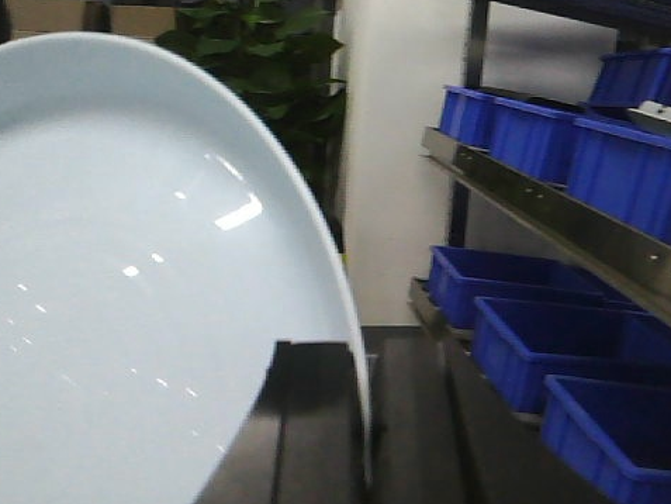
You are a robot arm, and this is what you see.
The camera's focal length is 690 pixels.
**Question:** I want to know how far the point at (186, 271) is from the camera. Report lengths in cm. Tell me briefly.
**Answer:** About 17.0 centimeters from the camera.

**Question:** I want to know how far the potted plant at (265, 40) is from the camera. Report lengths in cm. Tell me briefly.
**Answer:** About 235.1 centimeters from the camera.

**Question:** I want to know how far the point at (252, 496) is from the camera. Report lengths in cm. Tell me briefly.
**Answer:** About 8.0 centimeters from the camera.

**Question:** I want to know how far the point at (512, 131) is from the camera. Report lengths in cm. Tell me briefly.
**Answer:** About 160.2 centimeters from the camera.

